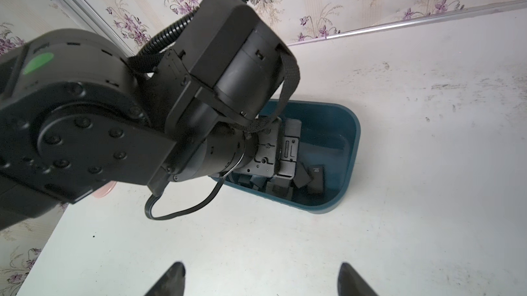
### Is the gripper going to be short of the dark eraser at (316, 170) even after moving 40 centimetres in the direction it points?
no

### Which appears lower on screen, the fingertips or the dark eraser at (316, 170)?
the fingertips

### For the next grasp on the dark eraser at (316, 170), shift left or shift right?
right

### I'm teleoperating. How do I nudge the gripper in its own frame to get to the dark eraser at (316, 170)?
right: 9.7 centimetres, down: 10.1 centimetres, forward: 24.9 centimetres

